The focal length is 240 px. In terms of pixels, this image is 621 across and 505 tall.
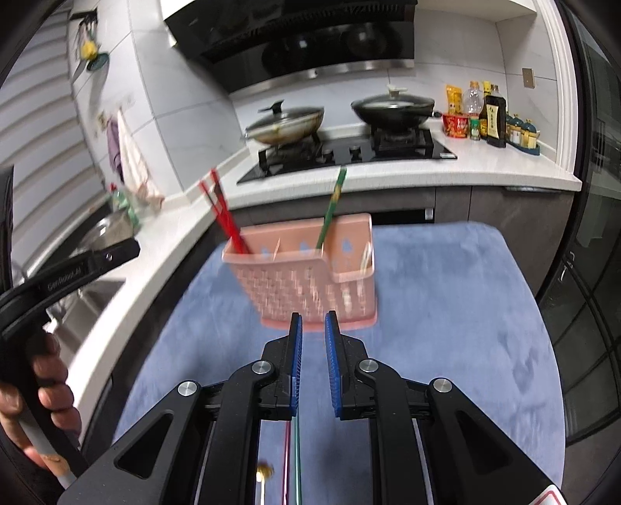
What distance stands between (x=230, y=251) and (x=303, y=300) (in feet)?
0.390

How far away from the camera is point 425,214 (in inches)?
26.45

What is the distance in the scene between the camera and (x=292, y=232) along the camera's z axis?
0.323 m

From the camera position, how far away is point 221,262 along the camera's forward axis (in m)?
0.550

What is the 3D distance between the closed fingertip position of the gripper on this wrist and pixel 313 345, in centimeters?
22.4

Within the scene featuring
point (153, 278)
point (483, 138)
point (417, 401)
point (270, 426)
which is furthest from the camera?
point (483, 138)

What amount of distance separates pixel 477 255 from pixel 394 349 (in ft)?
0.841

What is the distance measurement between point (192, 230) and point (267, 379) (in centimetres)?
64.9

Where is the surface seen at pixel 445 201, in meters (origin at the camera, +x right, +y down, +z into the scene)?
(0.399, -0.180, 0.626)

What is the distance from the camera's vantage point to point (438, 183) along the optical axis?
583mm

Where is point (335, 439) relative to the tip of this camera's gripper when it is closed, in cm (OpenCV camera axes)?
(2.7, 17.3, 9.6)

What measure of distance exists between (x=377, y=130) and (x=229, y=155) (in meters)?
0.688

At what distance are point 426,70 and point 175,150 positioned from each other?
1.141 meters

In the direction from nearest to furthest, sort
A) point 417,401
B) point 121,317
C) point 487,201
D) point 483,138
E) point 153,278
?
1. point 417,401
2. point 121,317
3. point 153,278
4. point 487,201
5. point 483,138

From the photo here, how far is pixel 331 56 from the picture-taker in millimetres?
751

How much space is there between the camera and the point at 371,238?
0.948 ft

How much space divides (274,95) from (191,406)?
1.281m

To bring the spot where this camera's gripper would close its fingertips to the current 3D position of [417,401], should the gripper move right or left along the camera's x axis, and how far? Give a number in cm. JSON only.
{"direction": "right", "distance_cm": 3.4}

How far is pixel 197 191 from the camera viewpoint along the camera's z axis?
806mm

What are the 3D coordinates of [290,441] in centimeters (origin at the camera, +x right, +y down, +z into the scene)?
(-2.6, 22.0, 23.2)

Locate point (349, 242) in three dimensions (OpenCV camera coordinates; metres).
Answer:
(0.050, -0.024, 0.315)

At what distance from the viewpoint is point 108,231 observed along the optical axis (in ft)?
1.945

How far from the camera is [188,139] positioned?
75.2 cm

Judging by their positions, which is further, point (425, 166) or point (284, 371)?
point (425, 166)

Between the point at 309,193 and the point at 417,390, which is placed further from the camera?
the point at 309,193

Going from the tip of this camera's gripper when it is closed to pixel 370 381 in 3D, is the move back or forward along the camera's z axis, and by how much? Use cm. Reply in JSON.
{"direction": "back", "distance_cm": 5.8}

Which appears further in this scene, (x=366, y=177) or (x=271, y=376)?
(x=366, y=177)
